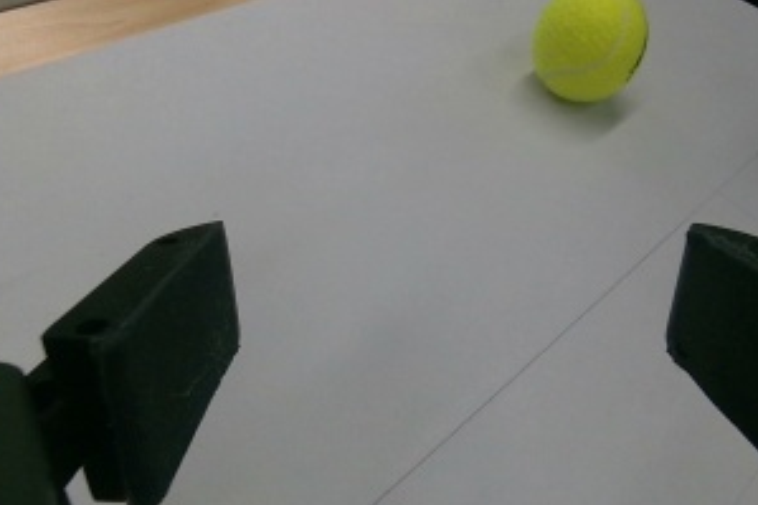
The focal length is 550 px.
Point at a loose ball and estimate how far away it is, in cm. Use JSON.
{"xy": [589, 46], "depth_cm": 30.1}
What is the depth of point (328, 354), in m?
0.22
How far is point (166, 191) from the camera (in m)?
0.26
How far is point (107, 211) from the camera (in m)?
0.25
